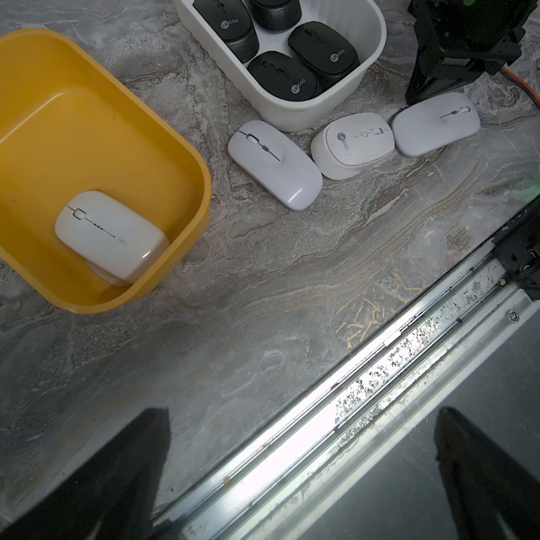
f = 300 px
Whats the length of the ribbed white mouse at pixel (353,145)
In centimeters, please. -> approximately 9.7 cm
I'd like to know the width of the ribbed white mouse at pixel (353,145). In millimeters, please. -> approximately 60 mm
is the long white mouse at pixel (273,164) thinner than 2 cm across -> nope
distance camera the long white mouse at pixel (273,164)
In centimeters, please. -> approximately 32.0 cm
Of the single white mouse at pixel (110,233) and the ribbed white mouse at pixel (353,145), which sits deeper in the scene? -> the ribbed white mouse
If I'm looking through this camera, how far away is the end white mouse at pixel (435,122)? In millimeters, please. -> approximately 359 mm
